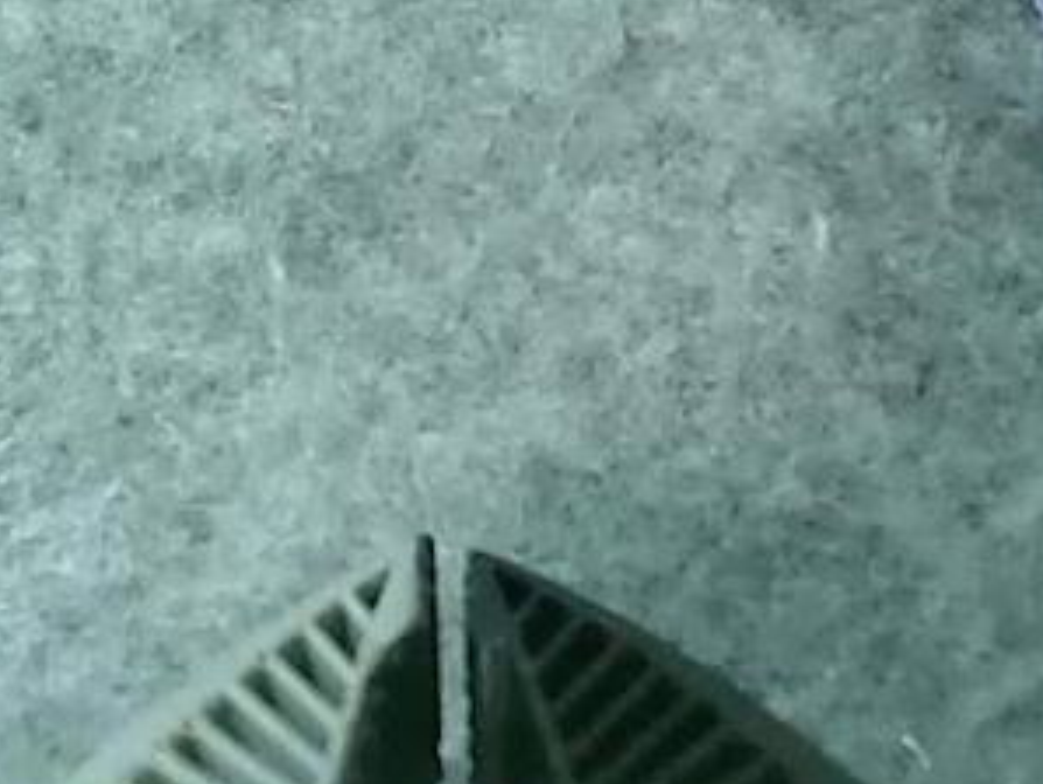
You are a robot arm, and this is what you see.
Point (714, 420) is 0 mm above the table.
